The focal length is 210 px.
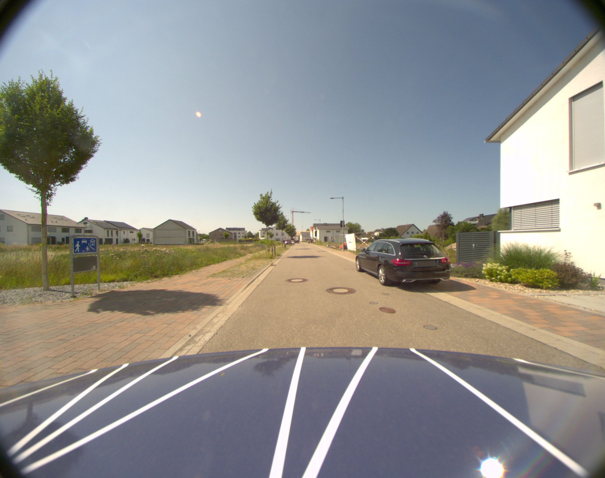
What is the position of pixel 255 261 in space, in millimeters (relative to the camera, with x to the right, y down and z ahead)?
(-3386, 1466, 15067)

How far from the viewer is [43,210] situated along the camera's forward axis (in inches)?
231

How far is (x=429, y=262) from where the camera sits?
226 inches

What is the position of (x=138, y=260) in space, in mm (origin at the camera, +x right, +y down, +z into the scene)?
(-7100, 810, 9137)

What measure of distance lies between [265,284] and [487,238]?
31.9 ft

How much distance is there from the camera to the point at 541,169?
7.19 m

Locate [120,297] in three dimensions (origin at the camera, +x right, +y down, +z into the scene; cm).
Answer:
(-513, 158, 595)

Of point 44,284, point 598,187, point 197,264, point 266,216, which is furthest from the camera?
point 266,216

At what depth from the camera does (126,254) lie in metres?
10.2

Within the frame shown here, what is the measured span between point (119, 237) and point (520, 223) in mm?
104229

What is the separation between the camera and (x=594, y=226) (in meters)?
5.90

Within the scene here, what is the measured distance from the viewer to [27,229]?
5269cm

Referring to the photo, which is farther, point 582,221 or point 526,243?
point 526,243

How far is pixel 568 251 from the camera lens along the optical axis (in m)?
6.49

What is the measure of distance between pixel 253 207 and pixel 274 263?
6.42 meters

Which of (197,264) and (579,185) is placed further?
(197,264)

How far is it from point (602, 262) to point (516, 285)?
6.36 feet

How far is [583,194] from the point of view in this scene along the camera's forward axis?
6.13 meters

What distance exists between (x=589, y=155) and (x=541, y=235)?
8.35 feet

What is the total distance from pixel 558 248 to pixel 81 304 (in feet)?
45.4

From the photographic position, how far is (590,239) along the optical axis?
598 centimetres

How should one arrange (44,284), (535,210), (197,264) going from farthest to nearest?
(197,264) → (535,210) → (44,284)

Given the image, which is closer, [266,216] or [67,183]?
[67,183]
